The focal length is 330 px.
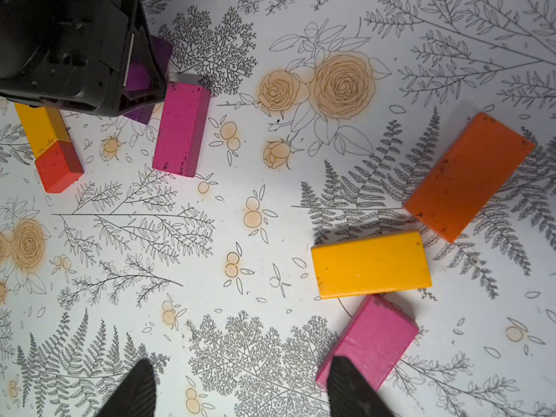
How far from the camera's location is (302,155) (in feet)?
0.72

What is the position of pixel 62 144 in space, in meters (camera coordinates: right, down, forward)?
(-0.179, -0.049, 0.250)

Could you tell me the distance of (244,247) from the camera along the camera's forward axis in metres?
0.23

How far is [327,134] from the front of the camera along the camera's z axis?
0.705 ft

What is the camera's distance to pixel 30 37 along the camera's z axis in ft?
0.44

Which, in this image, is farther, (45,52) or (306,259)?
(306,259)

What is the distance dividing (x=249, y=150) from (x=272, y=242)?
0.06 metres

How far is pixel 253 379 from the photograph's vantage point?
0.23 meters

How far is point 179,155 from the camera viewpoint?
0.22 m

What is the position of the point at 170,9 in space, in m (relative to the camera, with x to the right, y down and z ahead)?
(-0.084, -0.144, 0.239)

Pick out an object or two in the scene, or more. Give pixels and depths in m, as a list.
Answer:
- yellow-orange block [371,264]: 0.196 m
- orange block [467,175]: 0.186 m

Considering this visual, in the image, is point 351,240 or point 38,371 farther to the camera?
point 38,371

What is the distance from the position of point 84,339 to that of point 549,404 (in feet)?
1.00

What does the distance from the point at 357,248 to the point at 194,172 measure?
0.12 meters

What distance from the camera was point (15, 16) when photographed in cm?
12.4

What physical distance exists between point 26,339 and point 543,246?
0.38 metres

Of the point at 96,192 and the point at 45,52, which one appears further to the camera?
the point at 96,192

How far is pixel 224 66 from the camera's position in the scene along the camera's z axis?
0.23 meters
